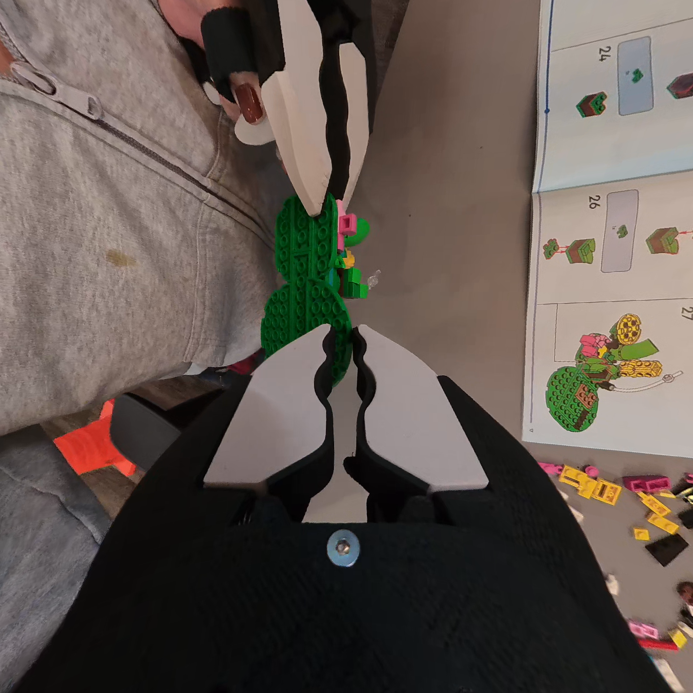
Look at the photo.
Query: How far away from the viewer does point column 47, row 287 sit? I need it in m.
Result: ~0.164 m
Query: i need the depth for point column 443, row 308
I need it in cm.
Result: ~25.1 cm
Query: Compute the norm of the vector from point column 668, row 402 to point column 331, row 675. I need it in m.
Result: ~0.288 m
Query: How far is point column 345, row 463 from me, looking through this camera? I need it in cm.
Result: ~29.3 cm
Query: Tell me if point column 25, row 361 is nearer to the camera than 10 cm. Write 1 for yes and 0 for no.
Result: 0
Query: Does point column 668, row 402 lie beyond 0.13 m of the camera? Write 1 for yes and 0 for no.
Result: 1
